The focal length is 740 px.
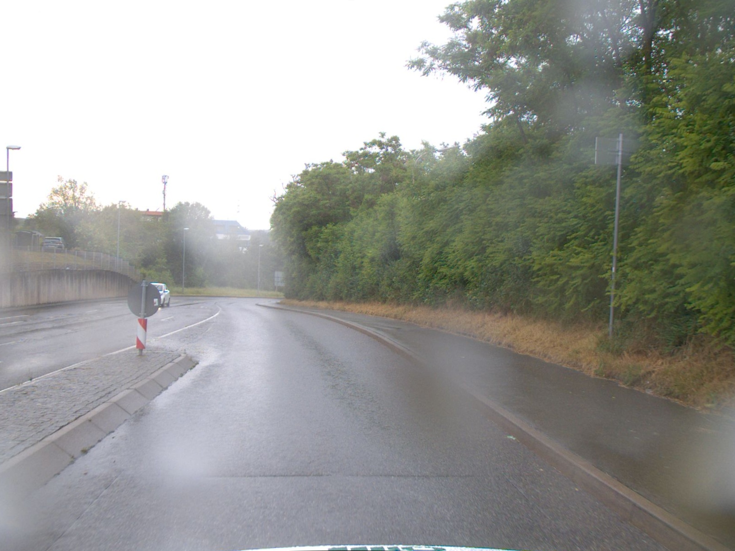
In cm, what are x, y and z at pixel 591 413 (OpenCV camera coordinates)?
(238, 140, 795)

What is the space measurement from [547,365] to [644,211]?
2.92 m

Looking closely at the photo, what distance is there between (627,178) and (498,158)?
12538 mm

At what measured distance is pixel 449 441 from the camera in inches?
284

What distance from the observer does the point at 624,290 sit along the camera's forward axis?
36.9ft

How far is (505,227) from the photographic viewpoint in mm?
20354

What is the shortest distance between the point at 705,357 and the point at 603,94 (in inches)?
314

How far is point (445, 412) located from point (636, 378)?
330cm

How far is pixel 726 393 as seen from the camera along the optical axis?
846cm

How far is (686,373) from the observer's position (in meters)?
9.33

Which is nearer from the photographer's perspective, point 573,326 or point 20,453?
point 20,453

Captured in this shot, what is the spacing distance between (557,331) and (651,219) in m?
3.83

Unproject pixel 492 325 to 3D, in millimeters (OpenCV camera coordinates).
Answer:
(3165, 1215, 18867)

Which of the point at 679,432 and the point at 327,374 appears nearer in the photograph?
the point at 679,432

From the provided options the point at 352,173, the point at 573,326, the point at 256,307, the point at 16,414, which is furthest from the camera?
the point at 352,173

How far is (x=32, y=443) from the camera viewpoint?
239 inches

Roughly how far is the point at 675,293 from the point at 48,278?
1552 inches

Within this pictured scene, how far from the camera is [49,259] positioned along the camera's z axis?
4351cm

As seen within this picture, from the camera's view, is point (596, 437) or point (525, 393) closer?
point (596, 437)

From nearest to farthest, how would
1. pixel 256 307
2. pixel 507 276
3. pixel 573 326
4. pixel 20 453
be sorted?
pixel 20 453, pixel 256 307, pixel 573 326, pixel 507 276

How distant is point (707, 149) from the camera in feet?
31.8

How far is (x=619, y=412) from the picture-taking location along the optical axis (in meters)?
8.02

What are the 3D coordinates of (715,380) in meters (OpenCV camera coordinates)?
(4.10, 1.18, 8.85)
